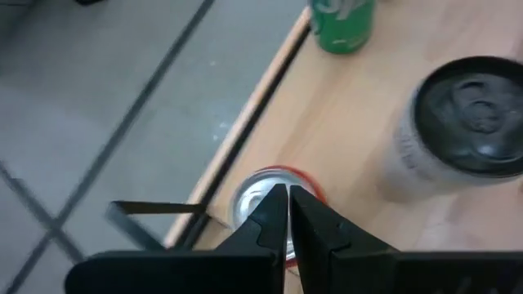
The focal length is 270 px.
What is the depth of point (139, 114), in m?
1.477
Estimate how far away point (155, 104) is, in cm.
146.2
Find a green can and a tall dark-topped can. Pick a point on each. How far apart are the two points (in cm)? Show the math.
Green can: pixel (341, 16), depth ≈ 24.1 cm
Tall dark-topped can: pixel (456, 151), depth ≈ 10.7 cm
Gap in the image plane ≈ 12.3 cm
Depth gap = 24.1 - 10.7 = 13.4 cm
Straight-line distance = √(gap in the image plane² + depth gap²) = √(12.3² + 13.4²) = 18.2 cm
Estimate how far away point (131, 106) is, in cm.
150.7
